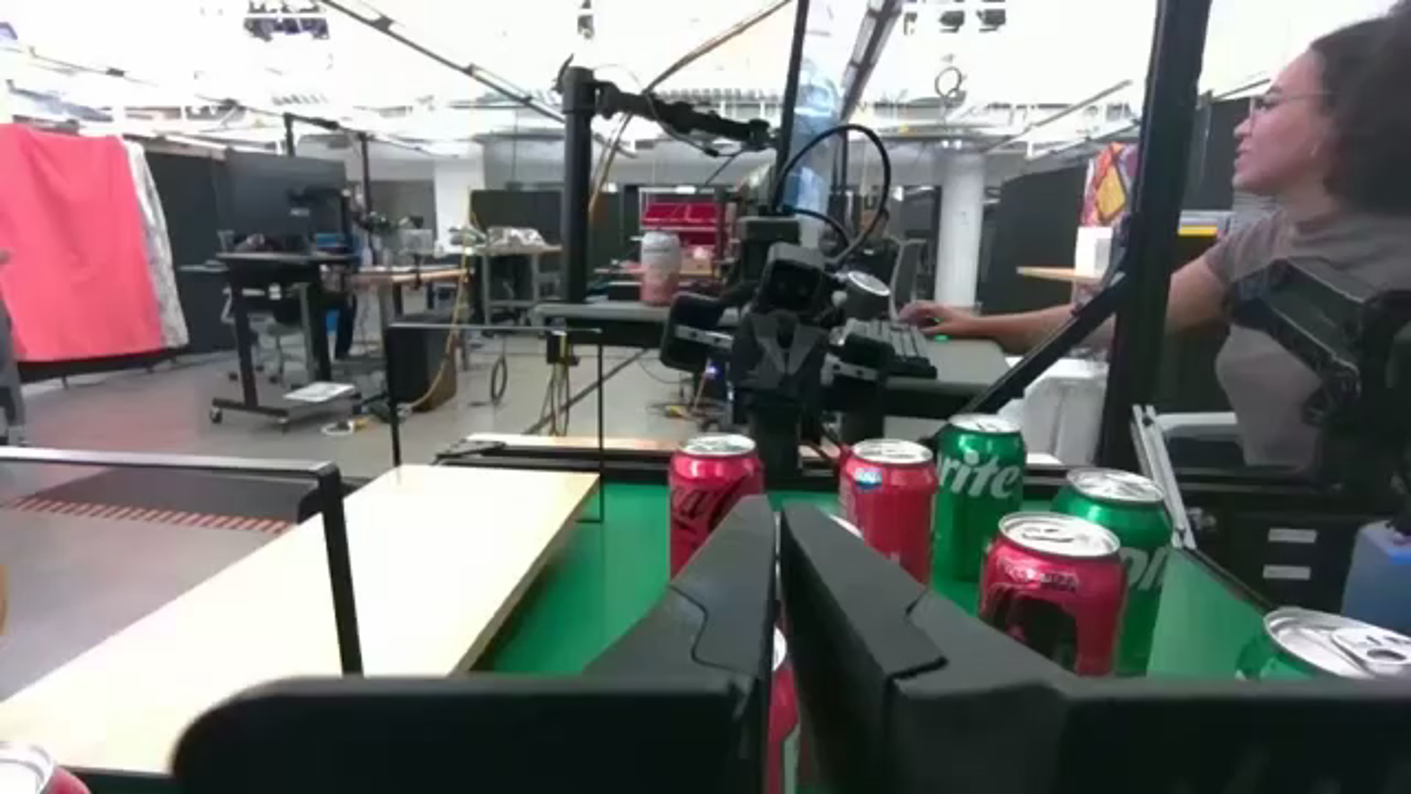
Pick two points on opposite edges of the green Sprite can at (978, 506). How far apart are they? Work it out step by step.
Actual span ≈ 13.0 cm
Edges: (974, 581), (983, 415)
Span in pixels = √((983 − 974)² + (581 − 415)²) = 166 px
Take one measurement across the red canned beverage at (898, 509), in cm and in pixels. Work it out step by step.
Actual span ≈ 5.8 cm
Edges: (840, 504), (930, 513)
Span in pixels = √((930 − 840)² + (513 − 504)²) = 90 px
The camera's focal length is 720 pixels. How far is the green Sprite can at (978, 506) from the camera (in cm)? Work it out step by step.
Distance from the camera = focal length × actual span / span in pixels = 720 × 13.0 / 166 = 56.4 cm
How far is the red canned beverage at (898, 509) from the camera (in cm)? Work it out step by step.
Distance from the camera = focal length × actual span / span in pixels = 720 × 5.8 / 90 = 46.4 cm
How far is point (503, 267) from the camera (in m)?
5.229
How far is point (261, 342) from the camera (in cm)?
451.9
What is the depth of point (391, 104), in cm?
484.9
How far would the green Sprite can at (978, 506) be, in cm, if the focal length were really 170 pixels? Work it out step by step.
Distance from the camera = focal length × actual span / span in pixels = 170 × 13.0 / 166 = 13.3 cm
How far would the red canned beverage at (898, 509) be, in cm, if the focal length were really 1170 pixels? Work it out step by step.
Distance from the camera = focal length × actual span / span in pixels = 1170 × 5.8 / 90 = 75.4 cm
